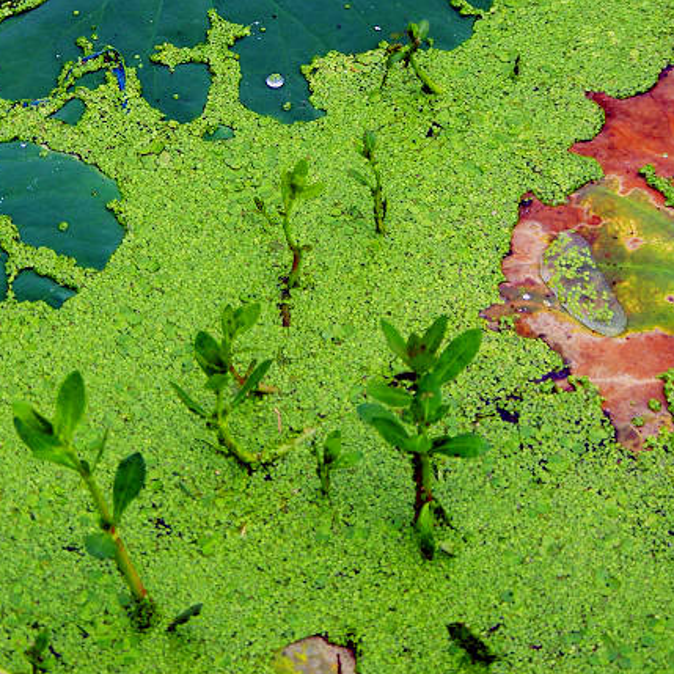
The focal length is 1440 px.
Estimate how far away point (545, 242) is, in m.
0.723
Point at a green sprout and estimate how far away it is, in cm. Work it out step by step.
Position in the image: (68, 456)
Edge pixels: (54, 401), (154, 615)
Span in pixels = sqrt((154 - 54)^2 + (615 - 401)^2) = 236 px
Real span ≈ 9.4 cm
Depth = focal length * real span / span in pixels = 1440 * 9.4 / 236 = 57.4 cm
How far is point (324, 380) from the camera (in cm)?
68.1
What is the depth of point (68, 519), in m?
0.645
